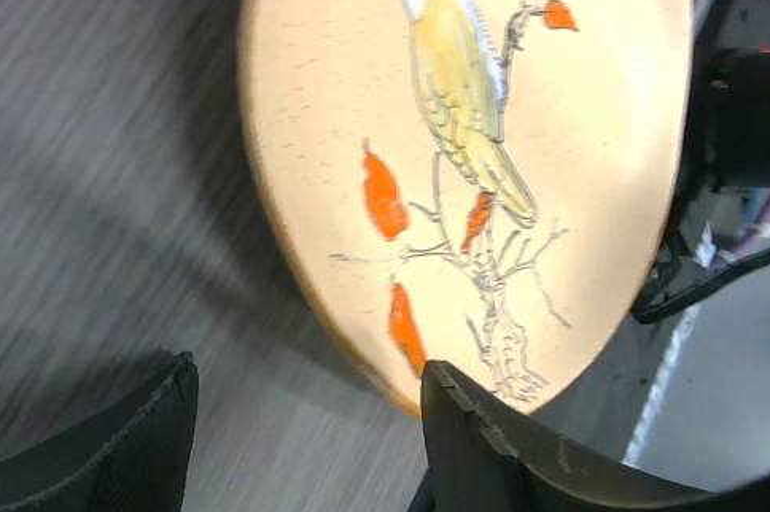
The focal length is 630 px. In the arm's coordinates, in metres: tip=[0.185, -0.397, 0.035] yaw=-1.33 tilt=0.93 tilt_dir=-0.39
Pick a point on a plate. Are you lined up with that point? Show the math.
Plate: pixel (465, 77)
Where the gripper would land, going straight down: (262, 348)
Offset right in the image ≈ 0.067 m
Offset up in the image ≈ 0.074 m
Image right, in the arm's axes = (cos(yaw), sin(yaw)) = (cos(-1.33), sin(-1.33)) = (0.238, -0.971)
Image up, in the arm's axes = (-sin(yaw), cos(yaw)) = (0.971, 0.238)
Move = offset right × image right + offset up × image up = 0.067 × (0.238, -0.971) + 0.074 × (0.971, 0.238) = (0.088, -0.047) m
Target = tip + move = (0.185, -0.397) + (0.088, -0.047) = (0.273, -0.444) m
Length of the move = √(0.088² + (-0.047)²) = 0.100 m
Lined up (within 0.02 m)? 0.100 ≥ 0.02, so no
